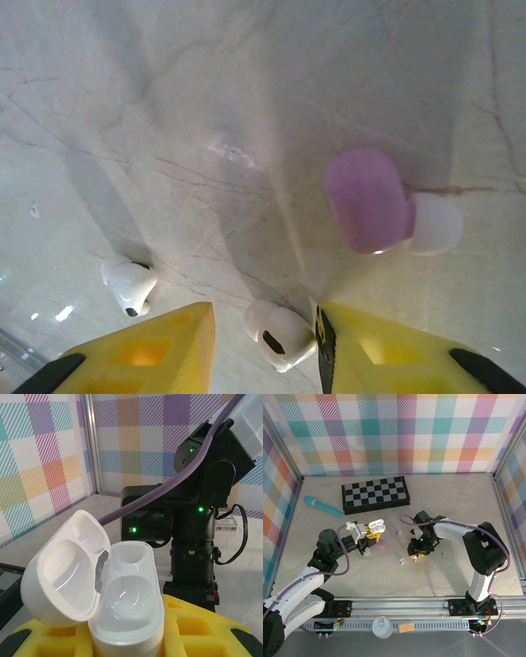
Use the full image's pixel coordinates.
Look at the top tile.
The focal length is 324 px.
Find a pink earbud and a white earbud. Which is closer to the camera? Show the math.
Pink earbud: pixel (367, 200), depth ≈ 5.8 cm
White earbud: pixel (280, 332), depth ≈ 9.0 cm
Depths: 5.8 < 9.0
Closer to the camera: pink earbud
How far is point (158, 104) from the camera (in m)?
0.085
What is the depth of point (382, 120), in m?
0.063
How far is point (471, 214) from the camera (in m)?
0.063
